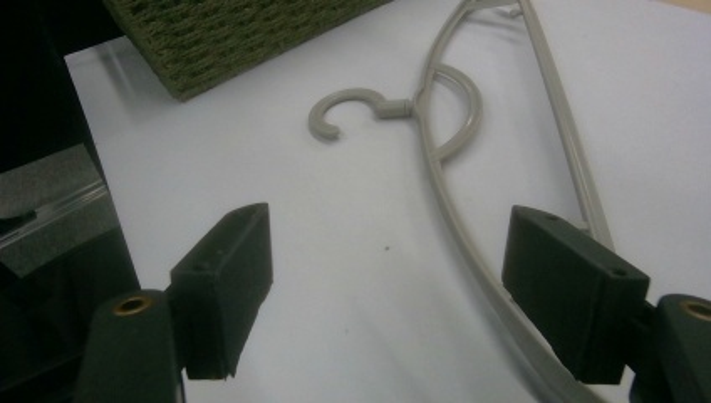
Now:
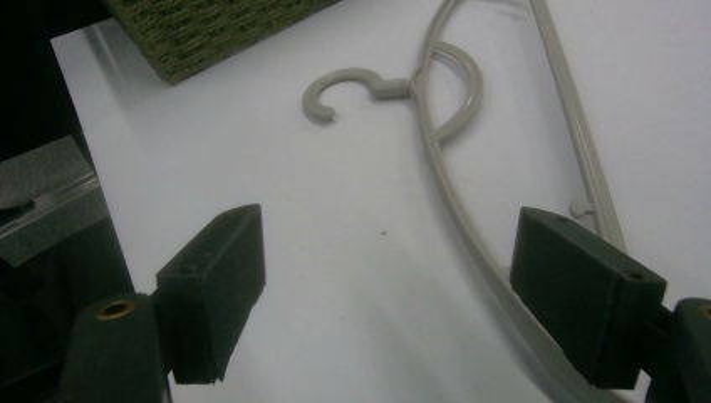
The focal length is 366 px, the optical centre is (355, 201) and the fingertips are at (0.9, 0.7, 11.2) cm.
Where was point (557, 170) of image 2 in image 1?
[553, 189]
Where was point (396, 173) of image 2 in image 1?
[399, 190]
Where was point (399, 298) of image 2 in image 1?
[400, 308]
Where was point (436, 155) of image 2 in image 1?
[437, 173]
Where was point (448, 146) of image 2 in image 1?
[449, 166]
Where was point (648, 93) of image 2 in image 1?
[639, 115]
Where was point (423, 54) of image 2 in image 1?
[425, 76]
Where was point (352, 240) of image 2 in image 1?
[356, 254]
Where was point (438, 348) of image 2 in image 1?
[436, 354]
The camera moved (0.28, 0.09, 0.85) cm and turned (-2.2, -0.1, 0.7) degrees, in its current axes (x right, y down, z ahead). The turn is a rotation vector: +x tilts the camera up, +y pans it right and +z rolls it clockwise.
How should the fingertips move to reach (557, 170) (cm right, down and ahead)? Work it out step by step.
In image 1: (553, 189)
Lens distortion: small
Without the rotation = (553, 189) rotated by (2.2, 0.1, -0.7) degrees = (554, 172)
Parallax in x = 554 - 557 = -3 px, too small to triangulate
Estimated depth ~ 21.9 cm
Right of the camera = (x - centre x) * depth / focal length = (557 - 355) * 21.9 / 366 = 12.1 cm
Down from the camera = (y - centre y) * depth / focal length = (170 - 201) * 21.9 / 366 = -1.9 cm
Offset = (right, down, depth) - fingertips = (12.1, -1.9, 21.9) - (0.9, 0.7, 11.2) = (11.2, -2.6, 10.7) cm
If I closed now, would that point be between the fingertips? no
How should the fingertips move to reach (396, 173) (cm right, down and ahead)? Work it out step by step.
In image 1: (399, 190)
Lens distortion: small
Without the rotation = (399, 190) rotated by (2.2, 0.1, -0.7) degrees = (400, 175)
Parallax in x = 400 - 396 = 4 px, too small to triangulate
Estimated depth ~ 23.5 cm
Right of the camera = (x - centre x) * depth / focal length = (396 - 355) * 23.5 / 366 = 2.6 cm
Down from the camera = (y - centre y) * depth / focal length = (173 - 201) * 23.5 / 366 = -1.8 cm
Offset = (right, down, depth) - fingertips = (2.6, -1.8, 23.5) - (0.9, 0.7, 11.2) = (1.7, -2.5, 12.3) cm
If I closed now, would that point be between the fingertips? no
